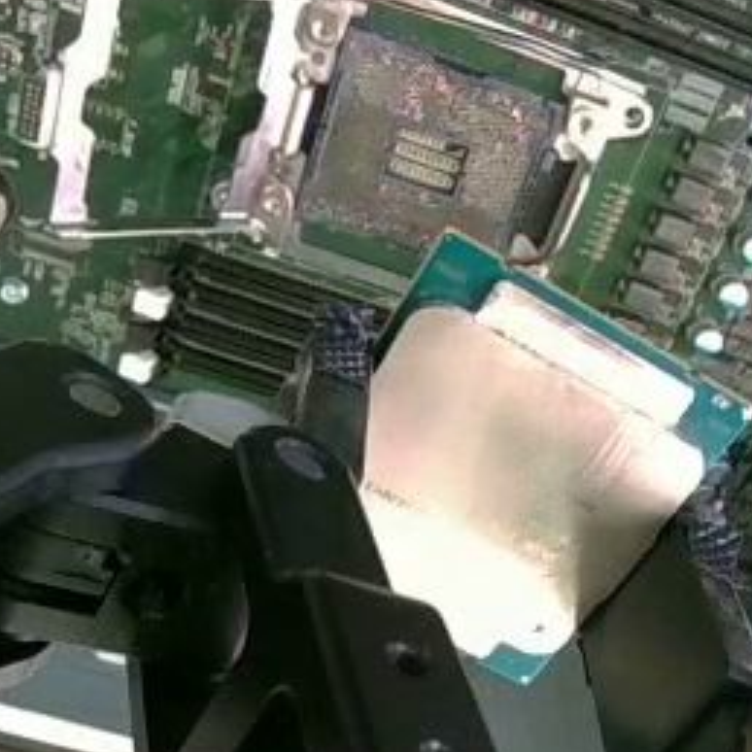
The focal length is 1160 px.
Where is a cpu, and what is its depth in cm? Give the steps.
Location: (508, 517)
Opposite edges: (370, 384), (646, 553)
Apparent size = √((646 − 370)² + (553 − 384)²) = 324 px
Real size ≈ 4.0 cm
Depth = focal length × real size ÷ apparent size = 1160 × 4.0 ÷ 324 = 14.3 cm
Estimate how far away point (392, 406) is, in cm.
13.9
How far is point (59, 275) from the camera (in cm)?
32.6
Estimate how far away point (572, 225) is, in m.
0.314
